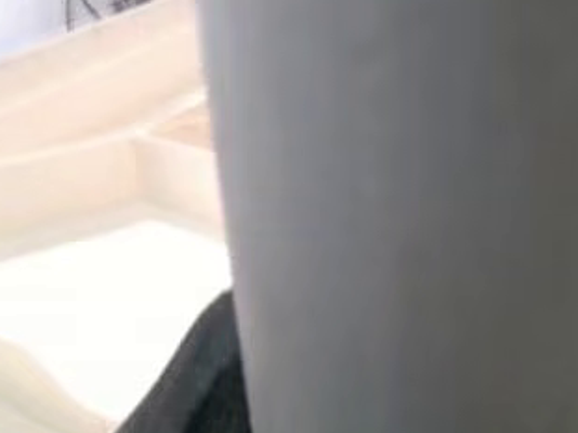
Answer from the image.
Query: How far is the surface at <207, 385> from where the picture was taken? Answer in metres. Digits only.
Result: 0.067
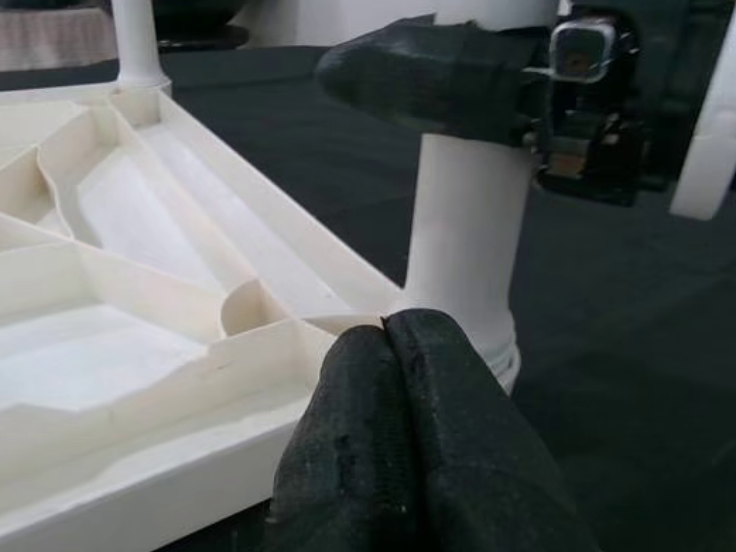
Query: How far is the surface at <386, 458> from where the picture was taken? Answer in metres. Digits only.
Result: 0.063
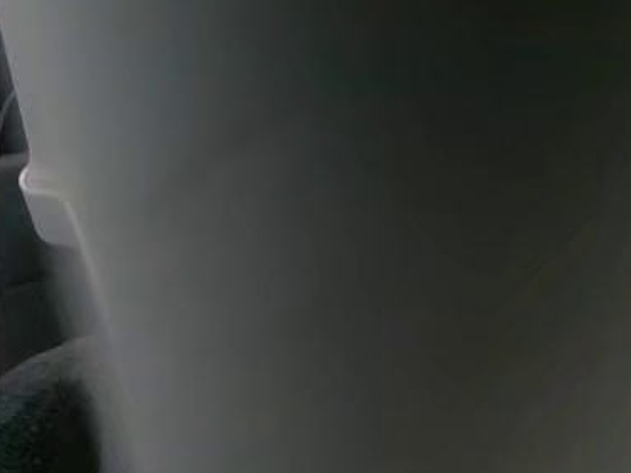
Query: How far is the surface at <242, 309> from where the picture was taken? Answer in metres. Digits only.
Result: 0.065
